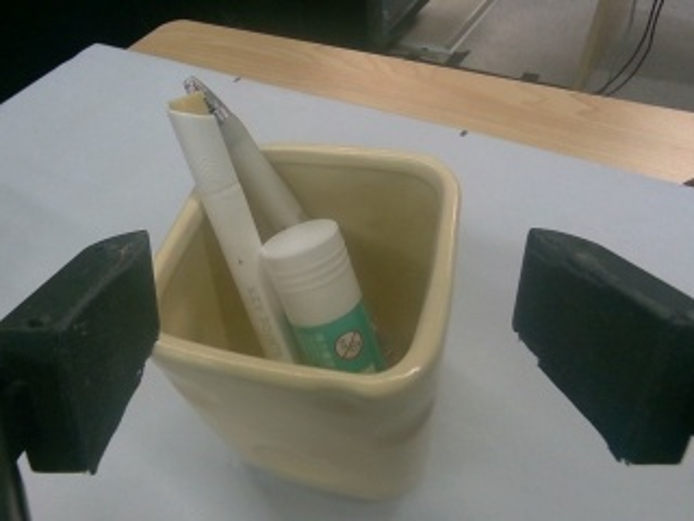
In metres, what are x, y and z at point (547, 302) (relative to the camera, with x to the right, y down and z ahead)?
(0.038, 0.008, 0.093)

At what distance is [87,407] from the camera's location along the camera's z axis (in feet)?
0.220

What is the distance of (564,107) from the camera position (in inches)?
14.33

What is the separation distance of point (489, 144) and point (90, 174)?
28.5cm

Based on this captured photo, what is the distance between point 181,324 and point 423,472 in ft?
0.385

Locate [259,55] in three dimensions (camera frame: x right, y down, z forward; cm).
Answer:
(-8.7, -20.3, 45.9)

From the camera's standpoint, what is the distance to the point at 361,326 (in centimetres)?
15.3

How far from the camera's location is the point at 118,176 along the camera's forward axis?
33.2 cm

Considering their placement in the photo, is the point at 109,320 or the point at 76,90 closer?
the point at 109,320

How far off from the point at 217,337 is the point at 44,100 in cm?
38.3

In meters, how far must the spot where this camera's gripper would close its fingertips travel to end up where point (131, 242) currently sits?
0.048

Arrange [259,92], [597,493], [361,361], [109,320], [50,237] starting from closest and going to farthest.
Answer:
1. [109,320]
2. [361,361]
3. [597,493]
4. [50,237]
5. [259,92]

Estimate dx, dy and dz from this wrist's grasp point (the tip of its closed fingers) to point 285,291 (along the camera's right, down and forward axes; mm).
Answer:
(-17, 3, 31)

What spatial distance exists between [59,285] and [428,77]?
0.388 m

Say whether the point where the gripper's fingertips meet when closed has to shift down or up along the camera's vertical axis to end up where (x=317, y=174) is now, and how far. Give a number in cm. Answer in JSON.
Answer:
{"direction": "up", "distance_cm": 3.5}

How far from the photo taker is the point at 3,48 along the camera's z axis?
0.697 meters

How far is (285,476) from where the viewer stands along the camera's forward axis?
0.590ft

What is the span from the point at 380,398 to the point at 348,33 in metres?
1.511

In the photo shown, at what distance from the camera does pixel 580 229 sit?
0.266 meters

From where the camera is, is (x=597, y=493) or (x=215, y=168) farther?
(x=597, y=493)

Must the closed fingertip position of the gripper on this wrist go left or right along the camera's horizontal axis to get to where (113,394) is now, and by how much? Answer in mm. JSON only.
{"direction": "left", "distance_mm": 37}

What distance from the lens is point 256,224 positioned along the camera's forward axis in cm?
15.6

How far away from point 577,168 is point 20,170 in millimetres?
399

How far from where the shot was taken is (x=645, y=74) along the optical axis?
4.825 ft

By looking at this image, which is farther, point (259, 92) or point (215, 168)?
point (259, 92)

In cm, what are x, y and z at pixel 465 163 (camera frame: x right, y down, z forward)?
(7.4, -6.1, 30.5)

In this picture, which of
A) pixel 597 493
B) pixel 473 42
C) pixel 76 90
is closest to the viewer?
pixel 597 493
